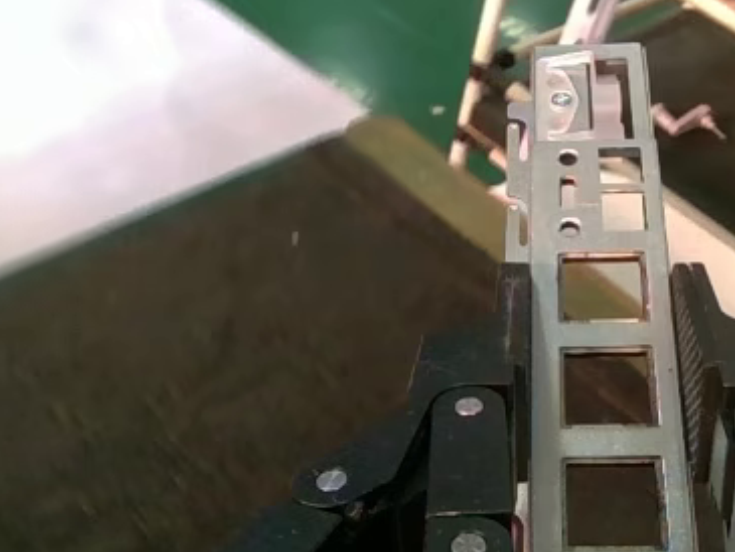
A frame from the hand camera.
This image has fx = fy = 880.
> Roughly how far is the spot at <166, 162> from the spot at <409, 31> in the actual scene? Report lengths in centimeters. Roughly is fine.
143 centimeters
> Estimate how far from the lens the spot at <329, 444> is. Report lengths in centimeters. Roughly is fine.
39 centimeters
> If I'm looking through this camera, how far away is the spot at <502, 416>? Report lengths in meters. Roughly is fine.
0.12 meters
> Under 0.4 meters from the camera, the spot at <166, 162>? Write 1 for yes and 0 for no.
0
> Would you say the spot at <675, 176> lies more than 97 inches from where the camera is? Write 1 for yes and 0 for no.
0
